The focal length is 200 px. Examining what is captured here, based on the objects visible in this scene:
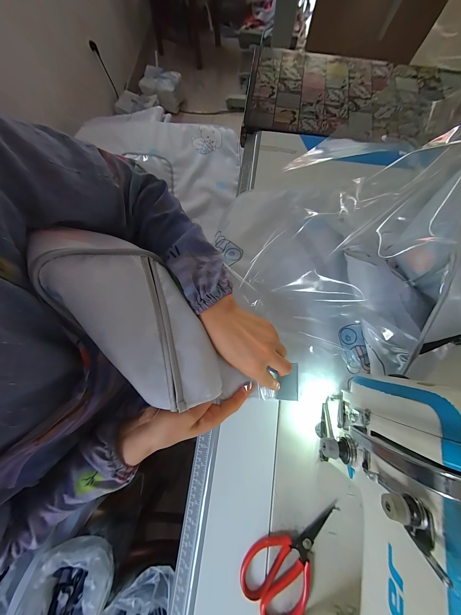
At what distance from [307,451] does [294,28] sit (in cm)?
295.1

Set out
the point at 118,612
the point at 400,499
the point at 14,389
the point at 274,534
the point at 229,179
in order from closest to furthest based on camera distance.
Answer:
the point at 400,499, the point at 14,389, the point at 274,534, the point at 118,612, the point at 229,179

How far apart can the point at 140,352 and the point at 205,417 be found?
12.7cm

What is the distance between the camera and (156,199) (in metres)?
0.27

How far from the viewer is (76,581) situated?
0.51 metres

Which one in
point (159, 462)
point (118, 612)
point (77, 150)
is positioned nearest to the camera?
point (77, 150)

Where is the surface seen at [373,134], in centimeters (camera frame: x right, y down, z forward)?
(34.1, -41.4, 47.9)

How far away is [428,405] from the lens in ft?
0.47

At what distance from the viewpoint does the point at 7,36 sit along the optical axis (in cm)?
99.4

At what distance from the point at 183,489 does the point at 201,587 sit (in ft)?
2.25

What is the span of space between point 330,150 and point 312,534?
25.66 inches

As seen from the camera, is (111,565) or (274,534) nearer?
(274,534)

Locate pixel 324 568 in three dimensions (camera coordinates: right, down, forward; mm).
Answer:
(130, 361, 278)

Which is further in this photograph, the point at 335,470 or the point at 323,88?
the point at 323,88

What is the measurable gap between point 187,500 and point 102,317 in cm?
31.7

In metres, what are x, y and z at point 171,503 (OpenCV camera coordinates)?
(-0.251, 0.830, 0.852)

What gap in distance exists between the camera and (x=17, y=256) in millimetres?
189

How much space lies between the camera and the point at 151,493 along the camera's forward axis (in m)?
0.80

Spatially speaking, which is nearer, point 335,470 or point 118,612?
point 335,470

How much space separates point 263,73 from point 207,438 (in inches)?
32.80

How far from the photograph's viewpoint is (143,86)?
1.36 meters

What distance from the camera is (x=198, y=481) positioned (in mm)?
315

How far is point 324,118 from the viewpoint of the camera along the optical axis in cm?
47.8
